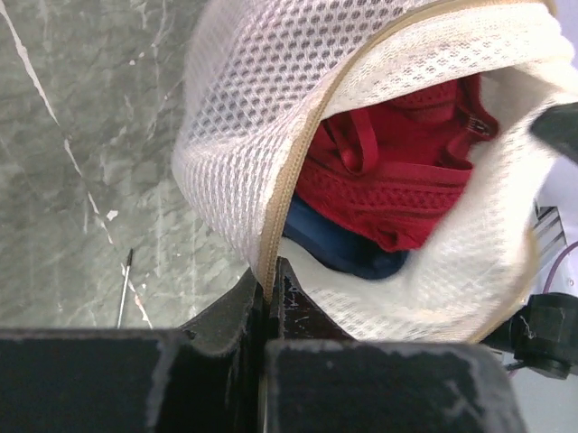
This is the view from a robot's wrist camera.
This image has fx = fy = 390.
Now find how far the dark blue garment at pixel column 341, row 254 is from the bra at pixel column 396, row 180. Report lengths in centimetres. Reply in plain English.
~4.2 centimetres
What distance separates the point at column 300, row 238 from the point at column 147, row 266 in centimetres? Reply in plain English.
Straight line: 17.2 centimetres.
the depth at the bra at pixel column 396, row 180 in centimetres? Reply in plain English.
The camera is 17.6 centimetres from the bra at pixel column 396, row 180.
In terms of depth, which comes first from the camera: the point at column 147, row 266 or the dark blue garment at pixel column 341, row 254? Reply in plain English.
I'd say the dark blue garment at pixel column 341, row 254.
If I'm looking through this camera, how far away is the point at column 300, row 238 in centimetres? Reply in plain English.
Somewhere near 18.7 centimetres.
